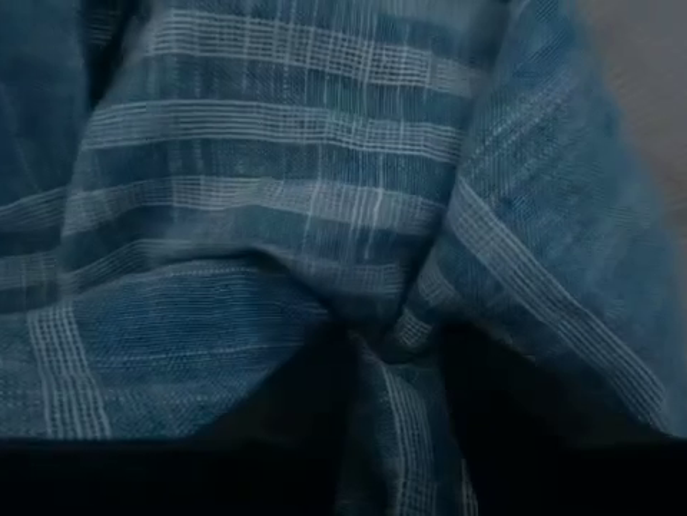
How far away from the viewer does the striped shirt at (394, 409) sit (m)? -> 0.090 m
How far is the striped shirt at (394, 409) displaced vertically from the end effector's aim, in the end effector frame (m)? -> Down: 0.002 m
